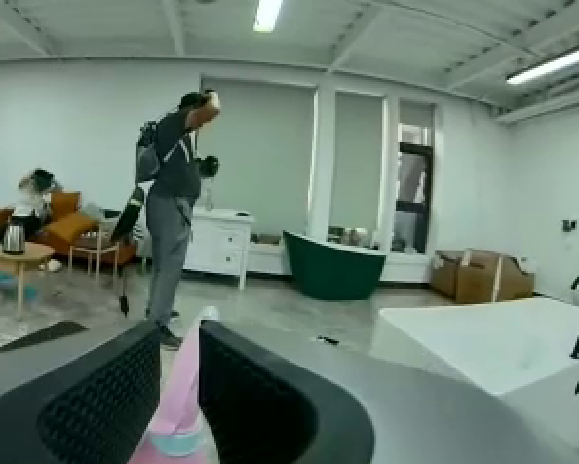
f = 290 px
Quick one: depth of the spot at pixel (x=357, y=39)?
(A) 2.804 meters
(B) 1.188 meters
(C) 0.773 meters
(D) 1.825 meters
A
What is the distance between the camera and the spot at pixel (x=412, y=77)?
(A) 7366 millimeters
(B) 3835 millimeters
B
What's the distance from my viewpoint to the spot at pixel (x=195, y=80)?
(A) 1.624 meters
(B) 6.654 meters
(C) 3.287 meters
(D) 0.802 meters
C
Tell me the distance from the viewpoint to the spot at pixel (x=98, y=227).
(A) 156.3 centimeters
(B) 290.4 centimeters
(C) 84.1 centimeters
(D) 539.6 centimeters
B
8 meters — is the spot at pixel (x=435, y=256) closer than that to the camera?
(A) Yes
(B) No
A
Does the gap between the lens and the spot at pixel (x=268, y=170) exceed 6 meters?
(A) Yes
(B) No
B
